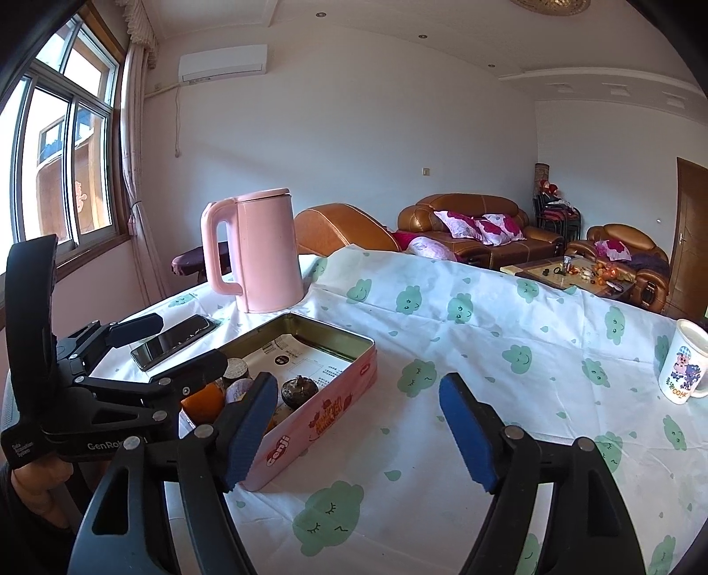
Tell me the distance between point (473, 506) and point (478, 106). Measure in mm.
4028 millimeters.
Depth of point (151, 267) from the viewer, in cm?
163.3 centimeters.
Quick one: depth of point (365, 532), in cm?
14.3 centimeters.
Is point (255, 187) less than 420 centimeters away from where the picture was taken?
Yes.
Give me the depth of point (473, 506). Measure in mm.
153 millimeters.
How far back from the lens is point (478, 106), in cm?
263.4 centimeters.
